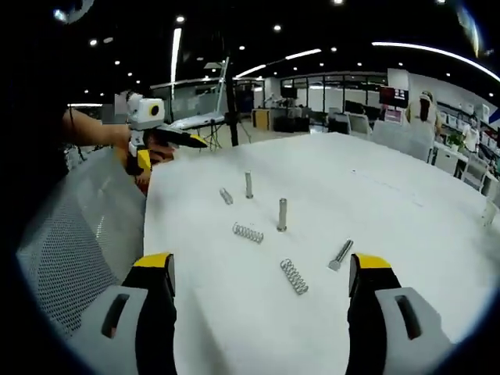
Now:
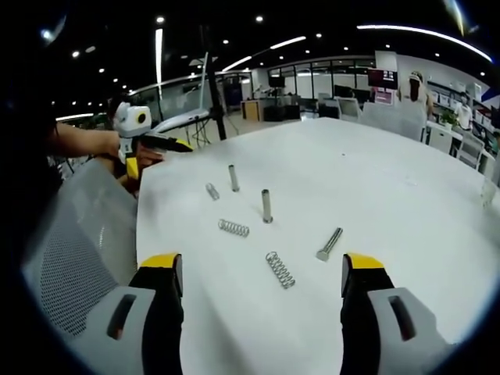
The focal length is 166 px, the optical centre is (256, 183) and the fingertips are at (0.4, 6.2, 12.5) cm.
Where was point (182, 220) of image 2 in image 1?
[194, 222]
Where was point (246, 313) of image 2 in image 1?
[260, 319]
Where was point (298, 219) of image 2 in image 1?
[311, 229]
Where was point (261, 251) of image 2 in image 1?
[275, 258]
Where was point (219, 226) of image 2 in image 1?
[234, 231]
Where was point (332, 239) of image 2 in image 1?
[343, 250]
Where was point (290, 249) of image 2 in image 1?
[303, 258]
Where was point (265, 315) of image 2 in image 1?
[279, 321]
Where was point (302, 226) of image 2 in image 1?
[315, 236]
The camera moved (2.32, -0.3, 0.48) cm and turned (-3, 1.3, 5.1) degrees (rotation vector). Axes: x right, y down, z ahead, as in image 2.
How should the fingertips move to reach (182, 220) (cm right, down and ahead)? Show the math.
Match in image 1: (194, 222)
Lens distortion: too large to triangulate
Depth by eye: about 28.8 cm
Right of the camera: about -14.2 cm
Down from the camera: about 7.0 cm
Offset = (right, down, depth) - fingertips = (-14.2, 7.0, 28.8) - (0.4, 6.2, 12.5) = (-14.6, 0.8, 16.3) cm
Between the fingers? no
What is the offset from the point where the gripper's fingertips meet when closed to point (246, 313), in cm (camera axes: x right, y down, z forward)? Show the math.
Match in image 1: (260, 319)
Lens distortion: too large to triangulate
Depth by eye: about 14.0 cm
Right of the camera: about -1.1 cm
Down from the camera: about 14.2 cm
Offset = (right, down, depth) - fingertips = (-1.1, 14.2, 14.0) - (0.4, 6.2, 12.5) = (-1.5, 8.0, 1.5) cm
Between the fingers? no
